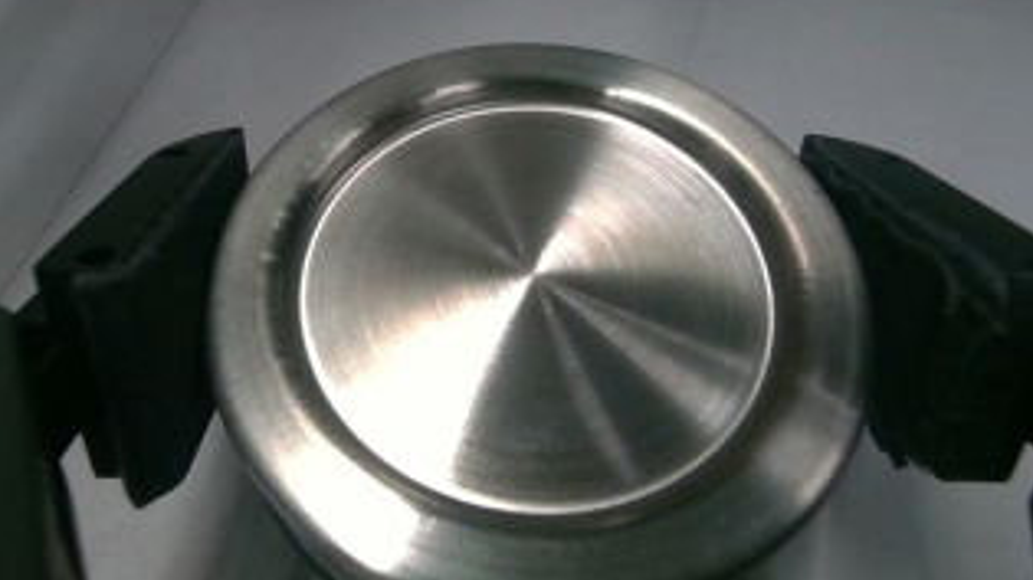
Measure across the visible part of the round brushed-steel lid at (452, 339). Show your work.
Physical size ≈ 6.8 cm
Endpoints: (214, 339), (864, 339)
Size in the image = 864 - 214 = 650 px
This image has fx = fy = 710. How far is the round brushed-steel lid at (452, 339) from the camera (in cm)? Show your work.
Depth = focal length · physical size / size in the image = 710 · 6.8 / 650 = 7.4 cm
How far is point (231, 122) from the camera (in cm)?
12.4
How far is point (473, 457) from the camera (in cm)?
6.9
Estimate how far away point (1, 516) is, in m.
0.050
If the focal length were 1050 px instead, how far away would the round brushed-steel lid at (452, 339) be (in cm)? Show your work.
Depth = focal length · physical size / size in the image = 1050 · 6.8 / 650 = 11.0 cm
